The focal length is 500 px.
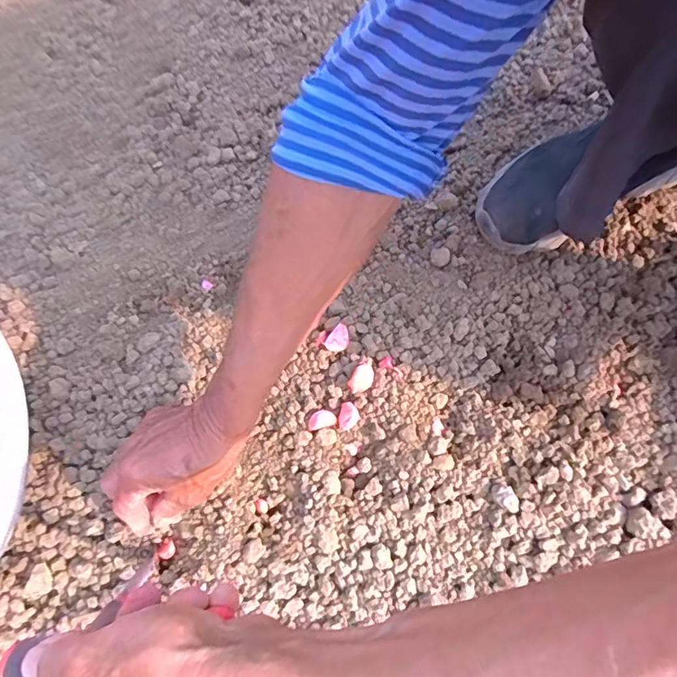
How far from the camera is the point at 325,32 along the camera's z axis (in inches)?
25.55

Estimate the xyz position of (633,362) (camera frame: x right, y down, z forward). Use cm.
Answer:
(31.3, 2.6, 53.0)

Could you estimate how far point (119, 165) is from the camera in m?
0.583

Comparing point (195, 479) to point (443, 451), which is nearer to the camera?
point (195, 479)

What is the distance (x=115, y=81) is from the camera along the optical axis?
2.046 feet

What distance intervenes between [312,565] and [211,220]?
1.245ft

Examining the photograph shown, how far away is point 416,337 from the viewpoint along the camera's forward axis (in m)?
0.523

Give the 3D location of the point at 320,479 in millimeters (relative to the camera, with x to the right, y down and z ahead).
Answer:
(-17, 133, 474)

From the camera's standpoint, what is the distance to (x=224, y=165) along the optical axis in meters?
0.583

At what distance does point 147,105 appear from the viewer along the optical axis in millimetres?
610

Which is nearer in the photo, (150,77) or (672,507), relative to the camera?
(672,507)

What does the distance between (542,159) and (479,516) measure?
372 millimetres

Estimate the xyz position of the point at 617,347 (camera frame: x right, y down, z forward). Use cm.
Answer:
(29.8, 1.0, 53.2)

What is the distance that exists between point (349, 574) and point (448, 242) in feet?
1.163

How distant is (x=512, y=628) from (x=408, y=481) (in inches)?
12.24

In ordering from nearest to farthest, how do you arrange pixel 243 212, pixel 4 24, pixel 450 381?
pixel 450 381, pixel 243 212, pixel 4 24

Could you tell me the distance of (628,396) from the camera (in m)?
0.516

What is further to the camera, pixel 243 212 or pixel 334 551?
pixel 243 212

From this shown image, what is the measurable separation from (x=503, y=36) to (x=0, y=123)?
0.614m

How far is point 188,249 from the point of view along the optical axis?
1.825ft

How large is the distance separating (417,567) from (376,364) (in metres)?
0.195

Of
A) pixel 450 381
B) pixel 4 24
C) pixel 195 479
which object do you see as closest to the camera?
pixel 195 479

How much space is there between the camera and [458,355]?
0.520 meters
